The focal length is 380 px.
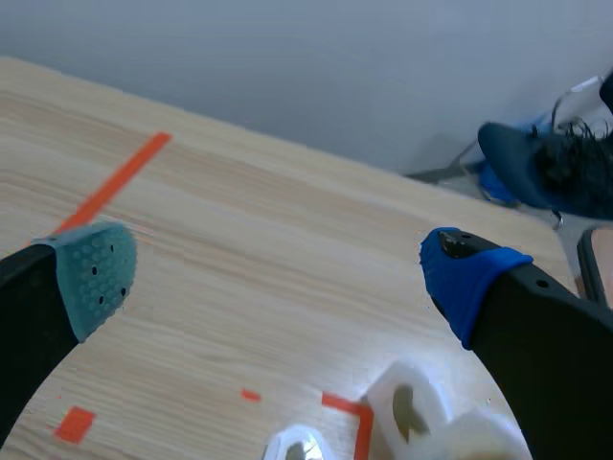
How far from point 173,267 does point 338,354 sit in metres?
0.173

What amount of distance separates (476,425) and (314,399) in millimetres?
147

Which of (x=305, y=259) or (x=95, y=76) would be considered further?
(x=95, y=76)

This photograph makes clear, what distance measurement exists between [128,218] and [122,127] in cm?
16.2

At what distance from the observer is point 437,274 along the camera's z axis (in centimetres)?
10.6

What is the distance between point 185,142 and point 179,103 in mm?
624

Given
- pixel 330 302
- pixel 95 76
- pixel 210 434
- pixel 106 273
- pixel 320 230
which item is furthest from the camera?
pixel 95 76

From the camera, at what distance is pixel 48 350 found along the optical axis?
8.7cm

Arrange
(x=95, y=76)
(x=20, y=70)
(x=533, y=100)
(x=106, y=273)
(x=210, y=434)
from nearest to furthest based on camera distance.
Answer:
(x=106, y=273) → (x=210, y=434) → (x=20, y=70) → (x=95, y=76) → (x=533, y=100)

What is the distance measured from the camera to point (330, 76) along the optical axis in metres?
1.126

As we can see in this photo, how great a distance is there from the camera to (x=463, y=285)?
9.5 cm

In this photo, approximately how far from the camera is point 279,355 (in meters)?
0.318

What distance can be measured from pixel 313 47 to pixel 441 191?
0.711 m

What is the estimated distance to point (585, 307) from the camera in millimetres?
65

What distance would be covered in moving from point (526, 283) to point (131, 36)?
3.383 ft

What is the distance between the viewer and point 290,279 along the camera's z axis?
1.219ft

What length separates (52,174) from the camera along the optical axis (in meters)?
0.402

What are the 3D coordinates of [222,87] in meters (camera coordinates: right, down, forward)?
(-0.249, -0.389, 1.033)

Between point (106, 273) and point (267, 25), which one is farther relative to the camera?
point (267, 25)

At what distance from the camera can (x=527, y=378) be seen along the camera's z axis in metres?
0.077

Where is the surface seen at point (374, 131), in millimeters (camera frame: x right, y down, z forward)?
(224, -351, 1365)

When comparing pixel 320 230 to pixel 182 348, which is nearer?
pixel 182 348

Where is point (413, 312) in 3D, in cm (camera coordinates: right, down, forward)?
(10.0, 8.5, 37.3)
